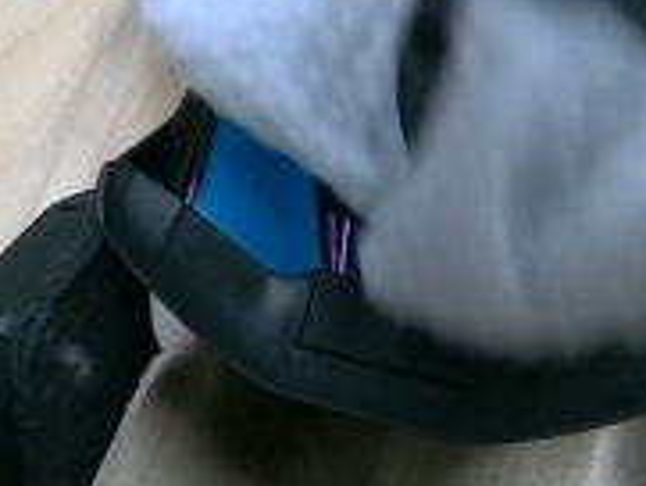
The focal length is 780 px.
Prompt: Compute the depth of the surface at (330, 444) in camera coordinates. Report lengths in cm.
Response: ~10.5 cm

Prompt: Compute the depth of the surface at (194, 387) in camera coordinates. Report lengths in cm.
Response: ~11.0 cm

Prompt: Compute the depth of the surface at (533, 166) in camera coordinates. Report lengths in cm.
Response: ~5.7 cm

Prompt: Compute the depth of the surface at (372, 166) in camera coordinates. Report lengths in cm.
Response: ~7.4 cm

